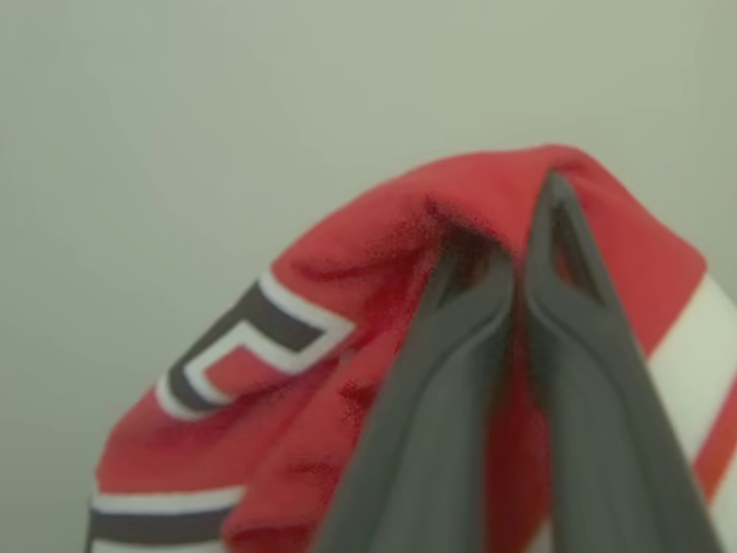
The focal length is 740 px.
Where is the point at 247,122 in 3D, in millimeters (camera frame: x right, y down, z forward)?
(-104, -135, 667)

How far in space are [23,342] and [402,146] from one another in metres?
0.37

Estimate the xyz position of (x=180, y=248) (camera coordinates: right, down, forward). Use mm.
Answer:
(-163, -27, 692)

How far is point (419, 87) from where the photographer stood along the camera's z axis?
0.68m

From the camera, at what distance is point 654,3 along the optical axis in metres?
0.69

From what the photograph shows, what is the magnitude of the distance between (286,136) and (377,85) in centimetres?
9.3

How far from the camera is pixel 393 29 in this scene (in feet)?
2.17

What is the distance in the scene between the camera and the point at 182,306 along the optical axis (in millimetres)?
706

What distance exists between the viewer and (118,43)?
635mm

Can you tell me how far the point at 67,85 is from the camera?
0.64 m

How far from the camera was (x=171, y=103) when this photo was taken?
2.143 ft

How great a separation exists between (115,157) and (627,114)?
48.0 centimetres

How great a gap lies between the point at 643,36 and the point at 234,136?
0.41m

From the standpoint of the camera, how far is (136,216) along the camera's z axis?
677 mm

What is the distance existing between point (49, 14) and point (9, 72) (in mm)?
56

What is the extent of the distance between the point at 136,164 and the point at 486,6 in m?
0.34

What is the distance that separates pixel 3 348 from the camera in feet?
2.27

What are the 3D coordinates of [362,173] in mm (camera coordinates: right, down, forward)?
(-5, -92, 663)
